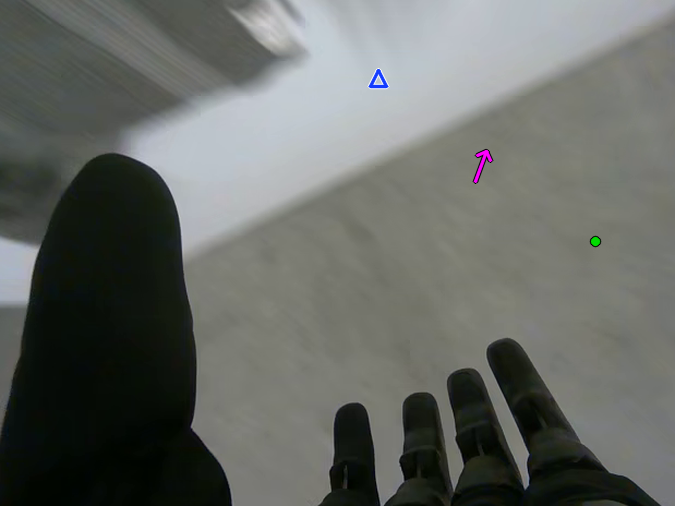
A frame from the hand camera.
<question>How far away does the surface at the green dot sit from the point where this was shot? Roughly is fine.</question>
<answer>24 in.</answer>
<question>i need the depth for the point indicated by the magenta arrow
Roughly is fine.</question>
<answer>27 in.</answer>
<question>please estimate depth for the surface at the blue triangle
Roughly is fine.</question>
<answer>18 in.</answer>
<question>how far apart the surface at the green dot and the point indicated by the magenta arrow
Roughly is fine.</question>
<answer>8 in.</answer>
